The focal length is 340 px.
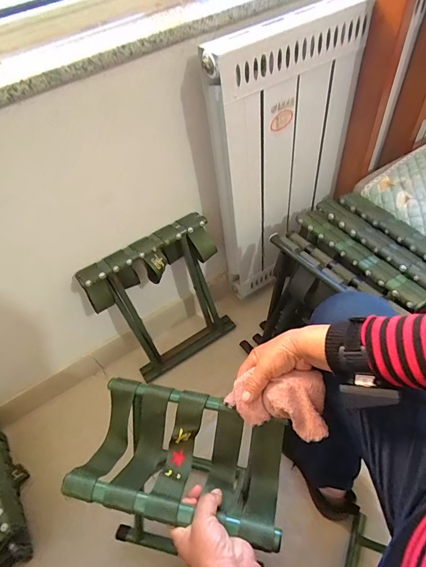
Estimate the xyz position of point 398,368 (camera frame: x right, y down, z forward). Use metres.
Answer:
(0.206, 0.095, 0.383)

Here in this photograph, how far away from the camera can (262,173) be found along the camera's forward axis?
73.1cm

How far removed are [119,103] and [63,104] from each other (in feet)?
0.291

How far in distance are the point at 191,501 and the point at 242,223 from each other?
0.577m

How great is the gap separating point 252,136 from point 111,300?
45.6 centimetres

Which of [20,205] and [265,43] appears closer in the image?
[265,43]

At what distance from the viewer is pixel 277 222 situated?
0.851 metres

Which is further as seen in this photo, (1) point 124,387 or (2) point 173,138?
(2) point 173,138

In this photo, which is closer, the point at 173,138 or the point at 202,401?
the point at 202,401

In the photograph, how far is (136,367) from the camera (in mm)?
1001

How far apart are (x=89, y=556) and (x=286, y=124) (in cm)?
100.0

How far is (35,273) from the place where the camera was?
70.8 centimetres

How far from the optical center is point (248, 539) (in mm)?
425

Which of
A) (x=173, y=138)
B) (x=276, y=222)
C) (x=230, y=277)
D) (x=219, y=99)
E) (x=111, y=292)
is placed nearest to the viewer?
(x=219, y=99)

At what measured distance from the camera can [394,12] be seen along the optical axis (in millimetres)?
645

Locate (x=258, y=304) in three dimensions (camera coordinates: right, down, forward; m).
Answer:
(0.137, 0.063, 1.037)

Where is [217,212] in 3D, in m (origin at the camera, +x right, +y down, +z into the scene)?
(0.010, -0.168, 0.814)

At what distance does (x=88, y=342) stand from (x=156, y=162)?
499mm

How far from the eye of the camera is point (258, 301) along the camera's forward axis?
3.408 ft

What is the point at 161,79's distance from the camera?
56.9cm

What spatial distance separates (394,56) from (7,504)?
4.130ft

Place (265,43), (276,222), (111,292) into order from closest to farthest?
(265,43)
(111,292)
(276,222)

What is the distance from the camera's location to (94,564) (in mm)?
740
